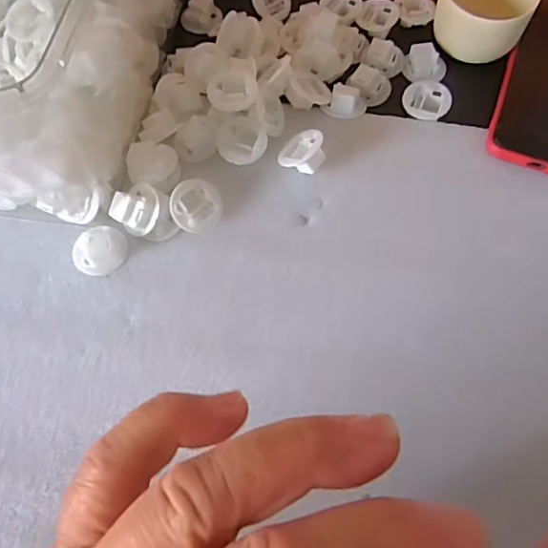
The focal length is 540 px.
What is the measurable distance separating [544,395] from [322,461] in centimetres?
23.0

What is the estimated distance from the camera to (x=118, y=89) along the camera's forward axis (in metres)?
0.326

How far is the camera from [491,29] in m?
0.386

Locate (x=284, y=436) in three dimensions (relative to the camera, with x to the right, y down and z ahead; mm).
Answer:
(2, 35, 119)

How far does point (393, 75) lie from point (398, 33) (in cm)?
4.4

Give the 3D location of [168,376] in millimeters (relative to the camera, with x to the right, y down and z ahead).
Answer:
(-60, 58, 312)

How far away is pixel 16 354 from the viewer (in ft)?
1.046

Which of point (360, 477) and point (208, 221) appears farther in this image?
point (208, 221)

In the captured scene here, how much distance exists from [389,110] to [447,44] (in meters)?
0.076

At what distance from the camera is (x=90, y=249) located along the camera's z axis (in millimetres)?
332

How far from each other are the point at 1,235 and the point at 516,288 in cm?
32.5

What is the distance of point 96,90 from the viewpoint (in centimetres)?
32.0

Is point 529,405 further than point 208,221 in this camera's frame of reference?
No

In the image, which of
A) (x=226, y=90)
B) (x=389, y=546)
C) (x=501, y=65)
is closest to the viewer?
(x=389, y=546)

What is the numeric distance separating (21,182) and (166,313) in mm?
109

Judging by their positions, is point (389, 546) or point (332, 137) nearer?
point (389, 546)

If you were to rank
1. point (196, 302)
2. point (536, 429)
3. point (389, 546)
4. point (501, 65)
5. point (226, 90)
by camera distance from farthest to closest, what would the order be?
point (501, 65) → point (226, 90) → point (196, 302) → point (536, 429) → point (389, 546)

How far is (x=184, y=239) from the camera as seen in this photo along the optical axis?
1.136ft

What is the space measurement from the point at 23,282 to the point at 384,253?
0.734 feet

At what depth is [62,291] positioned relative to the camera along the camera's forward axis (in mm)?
335

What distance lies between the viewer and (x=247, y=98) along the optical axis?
354mm

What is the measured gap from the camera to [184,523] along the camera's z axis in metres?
0.109

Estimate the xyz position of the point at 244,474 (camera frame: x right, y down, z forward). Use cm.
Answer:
(-0.6, 4.1, 11.3)
